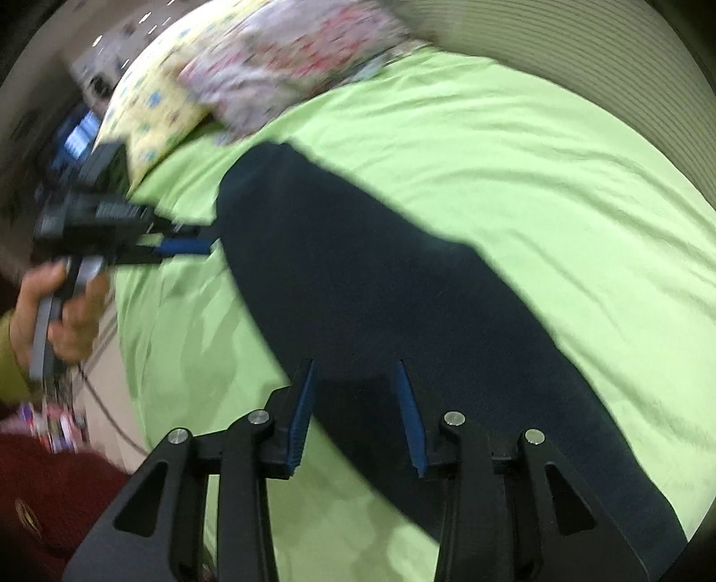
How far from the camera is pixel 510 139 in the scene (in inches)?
8.49

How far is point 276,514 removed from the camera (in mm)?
159

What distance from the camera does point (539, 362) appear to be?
0.145 meters

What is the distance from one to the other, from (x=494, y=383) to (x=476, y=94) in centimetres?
32.6

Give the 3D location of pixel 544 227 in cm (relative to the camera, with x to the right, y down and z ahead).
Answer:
(15.2, -5.6, 17.9)

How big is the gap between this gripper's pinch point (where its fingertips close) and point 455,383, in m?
0.069

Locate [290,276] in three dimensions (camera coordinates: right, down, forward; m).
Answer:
(-0.051, -0.017, 0.211)

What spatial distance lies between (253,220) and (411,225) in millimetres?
145

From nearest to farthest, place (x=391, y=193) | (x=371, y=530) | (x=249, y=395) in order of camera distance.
(x=371, y=530)
(x=249, y=395)
(x=391, y=193)

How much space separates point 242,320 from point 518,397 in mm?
217

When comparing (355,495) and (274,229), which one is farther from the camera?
(274,229)

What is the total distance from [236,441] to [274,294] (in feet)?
0.521

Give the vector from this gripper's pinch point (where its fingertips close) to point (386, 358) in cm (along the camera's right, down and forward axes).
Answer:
(1.9, 0.3, 4.5)

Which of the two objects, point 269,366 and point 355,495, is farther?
point 269,366

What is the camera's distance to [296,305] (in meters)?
0.203

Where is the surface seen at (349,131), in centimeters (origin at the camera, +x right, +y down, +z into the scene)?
(-0.8, -20.4, 29.7)

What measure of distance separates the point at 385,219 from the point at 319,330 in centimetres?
10.0

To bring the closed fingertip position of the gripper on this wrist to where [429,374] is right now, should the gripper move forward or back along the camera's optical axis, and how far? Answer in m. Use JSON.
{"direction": "forward", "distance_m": 0.034}

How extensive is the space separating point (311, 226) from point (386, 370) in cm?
12.8

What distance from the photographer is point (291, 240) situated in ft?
0.723

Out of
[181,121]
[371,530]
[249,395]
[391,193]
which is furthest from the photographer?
[181,121]

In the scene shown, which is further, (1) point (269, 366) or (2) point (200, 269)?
(2) point (200, 269)

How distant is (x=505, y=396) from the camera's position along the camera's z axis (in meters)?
0.144

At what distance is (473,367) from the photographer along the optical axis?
0.516ft

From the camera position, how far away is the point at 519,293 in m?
0.171

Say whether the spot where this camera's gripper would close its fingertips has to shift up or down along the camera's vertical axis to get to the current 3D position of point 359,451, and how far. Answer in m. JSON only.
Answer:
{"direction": "down", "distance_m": 0.064}

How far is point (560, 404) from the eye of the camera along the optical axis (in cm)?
13.0
